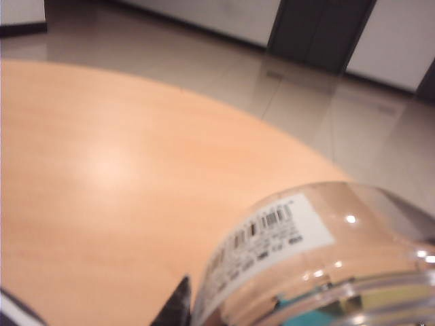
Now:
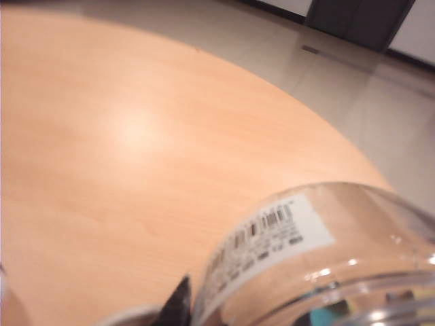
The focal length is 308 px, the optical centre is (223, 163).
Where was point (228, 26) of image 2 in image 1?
[194, 59]
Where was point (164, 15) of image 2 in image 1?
[130, 52]
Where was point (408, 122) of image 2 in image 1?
[372, 137]
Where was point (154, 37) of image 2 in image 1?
[135, 81]
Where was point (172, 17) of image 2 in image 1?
[139, 54]
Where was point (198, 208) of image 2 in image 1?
[205, 249]
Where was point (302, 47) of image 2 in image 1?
[266, 74]
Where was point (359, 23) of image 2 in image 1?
[316, 49]
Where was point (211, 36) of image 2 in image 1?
[178, 69]
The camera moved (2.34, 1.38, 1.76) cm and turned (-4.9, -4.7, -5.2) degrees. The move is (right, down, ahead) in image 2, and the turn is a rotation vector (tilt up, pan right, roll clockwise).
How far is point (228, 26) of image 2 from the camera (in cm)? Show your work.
Match in image 1: (194, 59)
Lens distortion: small
Corrected for the turn = (194, 59) rotated by (4.9, 4.7, 5.2) degrees = (230, 28)
Parallax in x = 230 - 228 = 2 px, too small to triangulate
Depth ≈ 341.7 cm
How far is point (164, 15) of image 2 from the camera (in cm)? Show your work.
Match in image 1: (130, 52)
Lens distortion: small
Corrected for the turn = (130, 52) rotated by (4.9, 4.7, 5.2) degrees = (166, 17)
Parallax in x = 166 - 164 = 2 px, too small to triangulate
Depth ≈ 315.6 cm
